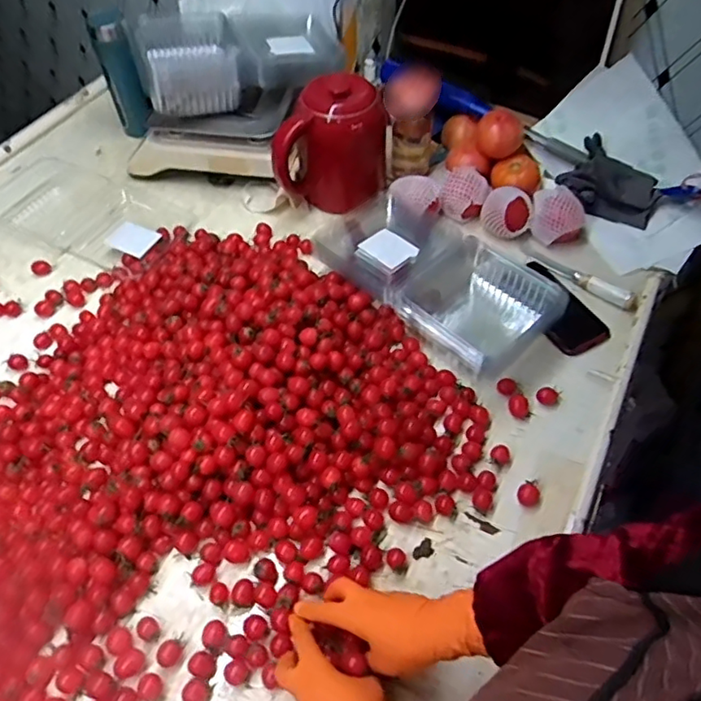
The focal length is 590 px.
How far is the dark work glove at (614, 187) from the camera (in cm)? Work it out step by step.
Endpoints: (575, 165), (648, 223)
True size ≈ 15.5 cm
Size in the image = √((648 - 575)² + (223 - 165)²) = 93 px
Distance from the camera = focal length × true size / size in the image = 590 × 15.5 / 93 = 98.3 cm
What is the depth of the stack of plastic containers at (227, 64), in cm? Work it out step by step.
Endpoints: (144, 71), (340, 45)
True size ≈ 36.1 cm
Size in the image = √((340 - 144)² + (71 - 45)²) = 198 px
Distance from the camera = focal length × true size / size in the image = 590 × 36.1 / 198 = 107.6 cm
